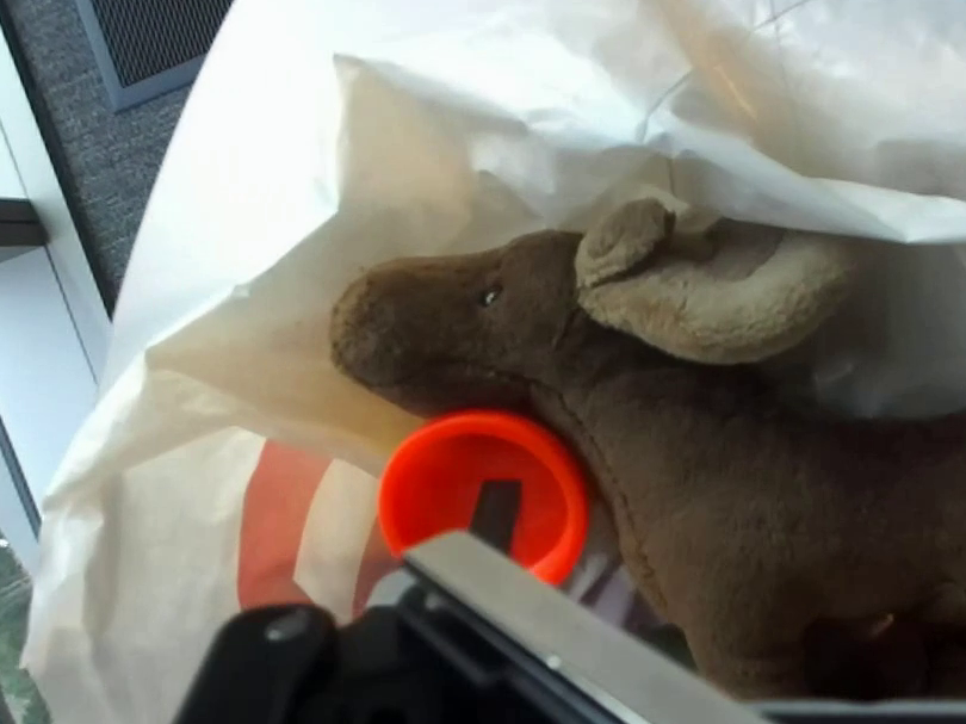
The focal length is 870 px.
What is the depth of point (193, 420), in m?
0.216
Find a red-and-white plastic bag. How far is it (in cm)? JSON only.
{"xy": [544, 110], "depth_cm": 17.8}
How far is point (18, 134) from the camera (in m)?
1.101
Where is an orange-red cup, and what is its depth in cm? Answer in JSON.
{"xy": [435, 480], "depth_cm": 21.0}
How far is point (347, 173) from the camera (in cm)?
20.2
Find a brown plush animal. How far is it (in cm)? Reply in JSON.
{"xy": [782, 466], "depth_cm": 19.2}
